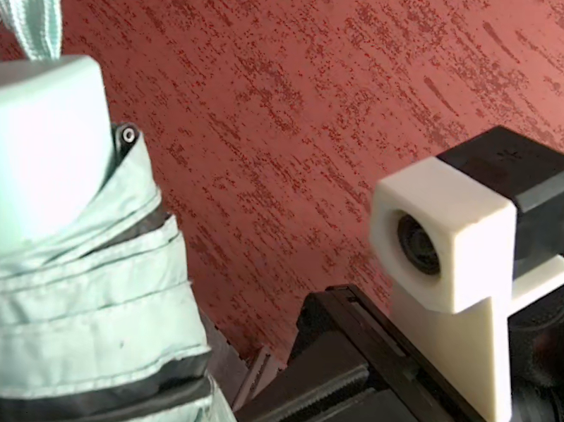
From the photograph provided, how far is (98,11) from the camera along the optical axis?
74.4 cm

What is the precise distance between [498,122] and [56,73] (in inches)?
26.63

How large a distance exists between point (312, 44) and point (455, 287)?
24.04 inches

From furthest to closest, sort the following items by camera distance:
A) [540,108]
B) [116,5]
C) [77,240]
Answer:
[116,5]
[540,108]
[77,240]

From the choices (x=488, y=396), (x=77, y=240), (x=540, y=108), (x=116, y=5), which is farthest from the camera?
(x=116, y=5)

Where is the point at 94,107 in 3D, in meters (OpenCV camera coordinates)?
(-0.035, -0.018, 0.083)

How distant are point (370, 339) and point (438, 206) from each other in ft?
0.23

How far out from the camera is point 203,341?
105mm

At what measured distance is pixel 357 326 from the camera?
0.19 metres

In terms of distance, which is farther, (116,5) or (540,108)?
(116,5)

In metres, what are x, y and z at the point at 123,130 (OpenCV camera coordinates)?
(-0.031, -0.015, 0.090)

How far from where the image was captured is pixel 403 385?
0.554 ft

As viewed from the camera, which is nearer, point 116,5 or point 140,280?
point 140,280

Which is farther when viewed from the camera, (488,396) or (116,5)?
(116,5)

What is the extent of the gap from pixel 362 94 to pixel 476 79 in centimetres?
13.9

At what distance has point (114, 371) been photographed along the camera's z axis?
0.09 m

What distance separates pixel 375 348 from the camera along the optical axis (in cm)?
18.2

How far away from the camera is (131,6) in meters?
0.73

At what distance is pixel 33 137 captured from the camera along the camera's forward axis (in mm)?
74

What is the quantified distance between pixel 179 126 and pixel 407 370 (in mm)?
643

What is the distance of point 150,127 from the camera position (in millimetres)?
767

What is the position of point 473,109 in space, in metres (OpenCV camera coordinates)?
(0.241, -0.124, 0.675)

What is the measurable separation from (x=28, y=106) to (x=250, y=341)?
0.77 meters
